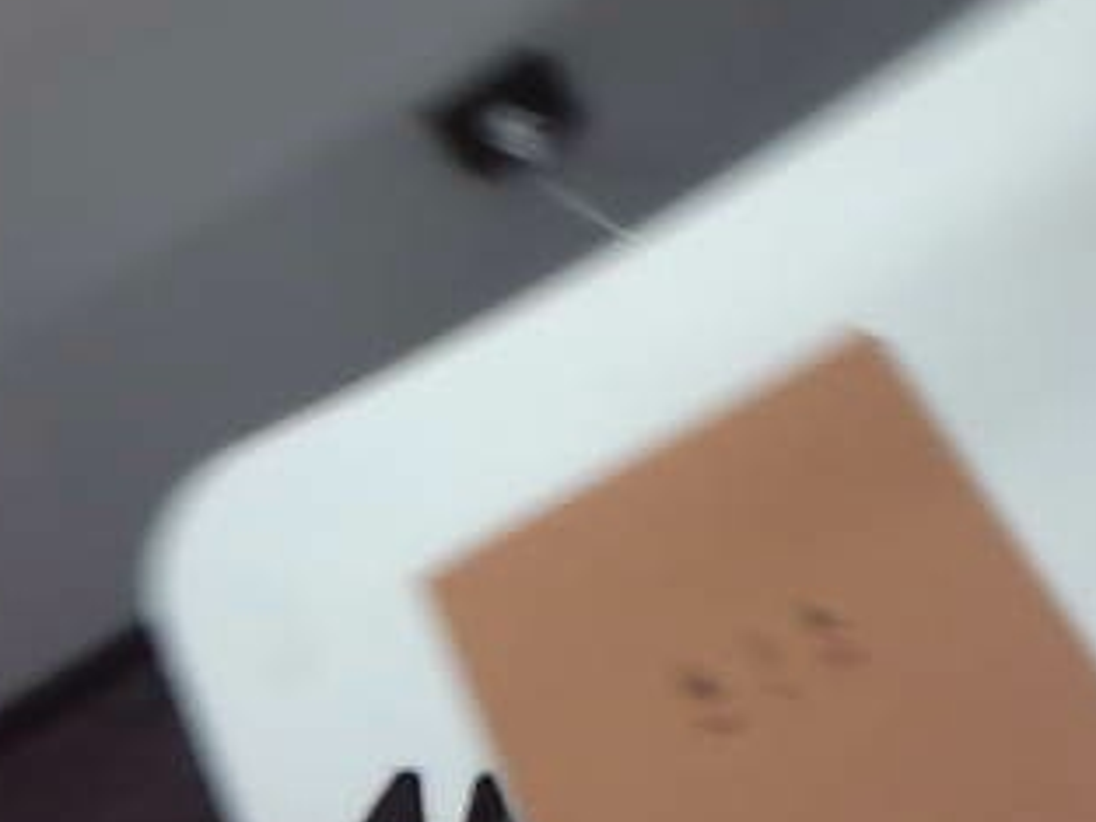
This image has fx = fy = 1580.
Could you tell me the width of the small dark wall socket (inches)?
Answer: About 3.6 inches.
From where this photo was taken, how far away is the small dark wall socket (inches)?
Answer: 41.3 inches, roughly.
